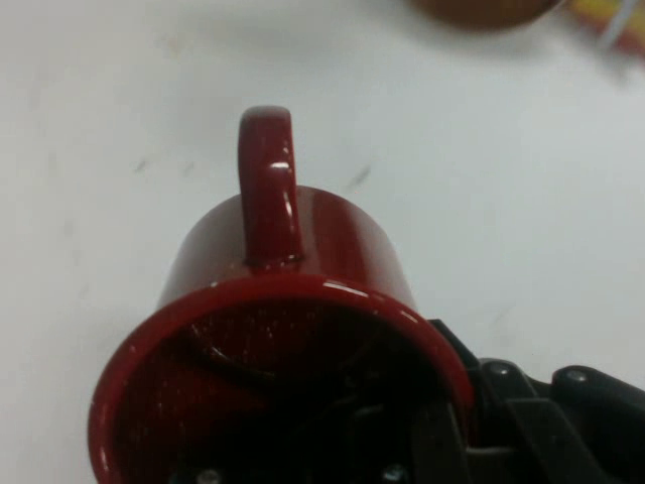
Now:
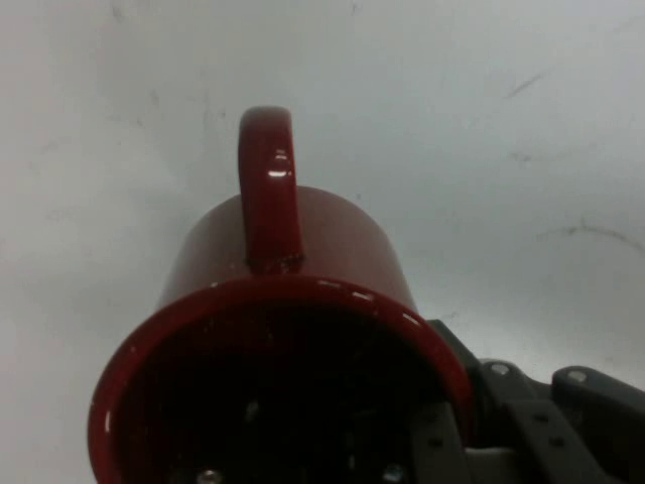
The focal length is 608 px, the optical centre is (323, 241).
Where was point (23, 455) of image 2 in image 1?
out of view
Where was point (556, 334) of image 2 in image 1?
out of view
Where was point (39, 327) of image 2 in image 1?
out of view
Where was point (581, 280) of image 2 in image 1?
out of view
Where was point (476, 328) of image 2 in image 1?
out of view
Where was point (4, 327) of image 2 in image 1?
out of view
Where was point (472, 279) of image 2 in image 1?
out of view
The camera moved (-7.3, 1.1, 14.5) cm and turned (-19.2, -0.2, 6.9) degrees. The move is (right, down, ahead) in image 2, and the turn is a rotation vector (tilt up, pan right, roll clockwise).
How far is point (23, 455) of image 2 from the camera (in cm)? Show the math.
Match in image 1: out of view, so can't triangulate
Depth by eye ≈ 37.5 cm
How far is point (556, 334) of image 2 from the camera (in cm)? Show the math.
Match in image 1: out of view, so can't triangulate
Depth by eye ≈ 33.9 cm
